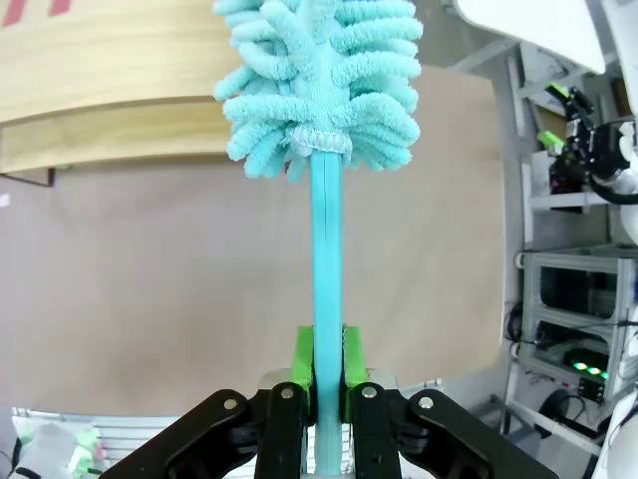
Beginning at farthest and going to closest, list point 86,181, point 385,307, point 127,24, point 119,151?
point 385,307, point 86,181, point 119,151, point 127,24

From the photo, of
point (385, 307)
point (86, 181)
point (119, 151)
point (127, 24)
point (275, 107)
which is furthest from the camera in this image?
point (385, 307)

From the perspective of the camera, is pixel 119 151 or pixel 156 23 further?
pixel 119 151

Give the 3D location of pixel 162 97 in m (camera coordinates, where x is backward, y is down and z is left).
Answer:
(-0.200, -0.092, 0.101)

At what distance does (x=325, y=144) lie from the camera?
0.101 meters

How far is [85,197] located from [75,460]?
57.4 centimetres

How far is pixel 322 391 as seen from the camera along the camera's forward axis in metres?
0.118

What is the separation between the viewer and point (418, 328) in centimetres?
63.9

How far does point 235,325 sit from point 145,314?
0.149 metres

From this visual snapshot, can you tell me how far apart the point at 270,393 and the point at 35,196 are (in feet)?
1.943

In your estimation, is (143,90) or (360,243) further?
(360,243)

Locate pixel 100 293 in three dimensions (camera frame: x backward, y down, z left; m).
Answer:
(-0.497, 0.079, 0.355)

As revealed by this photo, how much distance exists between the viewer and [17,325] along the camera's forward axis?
0.453 m

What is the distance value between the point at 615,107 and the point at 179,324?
10.961 feet

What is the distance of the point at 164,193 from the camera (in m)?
0.519

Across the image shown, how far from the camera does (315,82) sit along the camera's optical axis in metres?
0.098

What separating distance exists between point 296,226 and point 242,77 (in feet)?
1.529

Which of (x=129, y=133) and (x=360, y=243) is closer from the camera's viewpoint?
(x=129, y=133)

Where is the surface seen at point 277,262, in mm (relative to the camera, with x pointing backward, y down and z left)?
(-568, 30, 72)

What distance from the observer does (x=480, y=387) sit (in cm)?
183.0

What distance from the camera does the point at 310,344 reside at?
0.127m

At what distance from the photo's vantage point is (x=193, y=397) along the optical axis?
0.541 metres

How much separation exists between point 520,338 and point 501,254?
4.850ft
